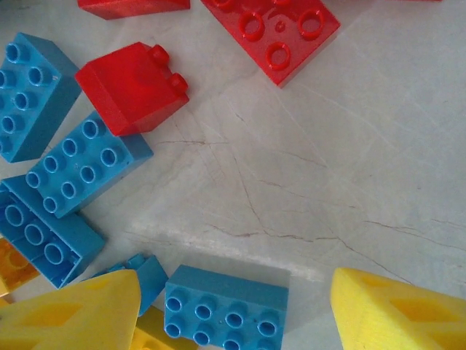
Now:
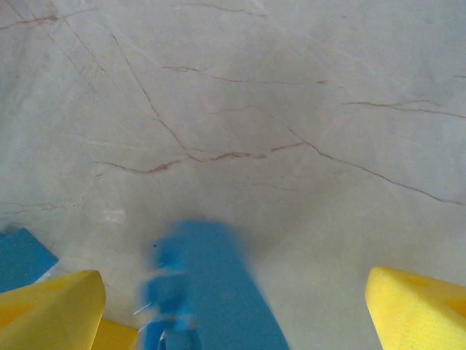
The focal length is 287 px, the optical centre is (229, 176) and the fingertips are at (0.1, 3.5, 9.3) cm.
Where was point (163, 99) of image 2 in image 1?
[256, 197]
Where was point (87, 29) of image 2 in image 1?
[220, 152]
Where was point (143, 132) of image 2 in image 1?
[239, 212]
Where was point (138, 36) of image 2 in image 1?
[249, 161]
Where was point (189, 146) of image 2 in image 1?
[266, 226]
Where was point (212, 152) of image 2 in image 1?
[279, 232]
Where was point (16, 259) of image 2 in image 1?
[151, 277]
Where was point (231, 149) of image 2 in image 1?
[291, 233]
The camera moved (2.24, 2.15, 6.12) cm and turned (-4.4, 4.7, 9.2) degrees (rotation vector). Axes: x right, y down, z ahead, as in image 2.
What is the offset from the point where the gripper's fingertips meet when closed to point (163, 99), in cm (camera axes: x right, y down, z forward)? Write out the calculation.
Same point in image 1: (256, 197)
Lens distortion: small
Without the rotation = (256, 197) rotated by (4.4, -4.7, -9.2) degrees = (234, 172)
Parallax in y = 172 − 99 = 73 px
Pixels from centre = 172 − 176 = -4 px
Depth = (focal length × move down − pixels from centre × move ahead) ÷ parallax = (287 × 2.15 − (-4) × 6.12) ÷ 73 = (617.05 − (-24.48)) ÷ 73 = 641.53 ÷ 73 = 8.8 cm
Right of the camera = (x − centre x) × depth ÷ focal length = (163 − 229) × 8.8 ÷ 287 = -2.0 cm
Down from the camera = (y − centre y) × depth ÷ focal length = (99 − 176) × 8.8 ÷ 287 = -2.4 cm
From the fingertips = (right, down, depth) − fingertips = (-2.0, -2.4, 8.8) − (0.1, 3.5, 9.3) = (-2.1, -5.9, -0.5) cm
Is that point where the fingertips would close? no
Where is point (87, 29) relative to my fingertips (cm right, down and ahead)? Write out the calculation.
Same point in image 1: (220, 152)
Lens distortion: small
Without the rotation = (220, 152) rotated by (4.4, -4.7, -9.2) degrees = (191, 133)
Parallax in x = 191 − 87 = 104 px
Pixels from centre = 191 − 229 = -38 px
Depth = (focal length × move right − pixels from centre × move ahead) ÷ parallax = (287 × 2.24 − (-38) × 6.12) ÷ 104 = (642.88 − (-232.56)) ÷ 104 = 875.44 ÷ 104 = 8.4 cm
Right of the camera = (x − centre x) × depth ÷ focal length = (87 − 229) × 8.4 ÷ 287 = -4.2 cm
Down from the camera = (y − centre y) × depth ÷ focal length = (29 − 176) × 8.4 ÷ 287 = -4.3 cm
From the fingertips = (right, down, depth) − fingertips = (-4.2, -4.3, 8.4) − (0.1, 3.5, 9.3) = (-4.3, -7.8, -0.9) cm
Is that point where the fingertips would close? no
